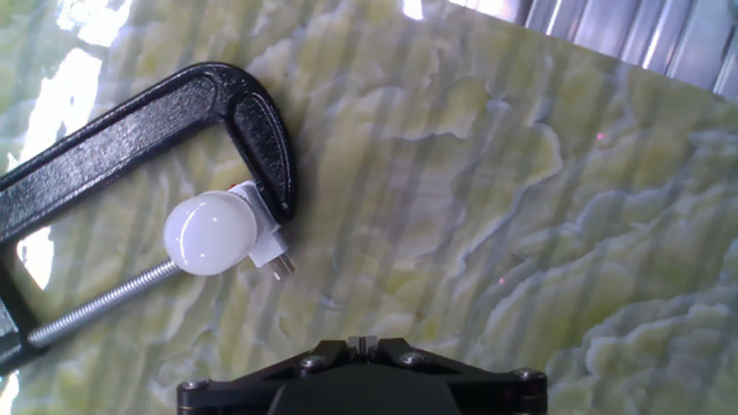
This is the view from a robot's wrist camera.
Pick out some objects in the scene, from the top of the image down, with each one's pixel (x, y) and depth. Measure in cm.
black metal c-clamp: [197, 97]; 38.9 cm
white light bulb: [209, 233]; 31.1 cm

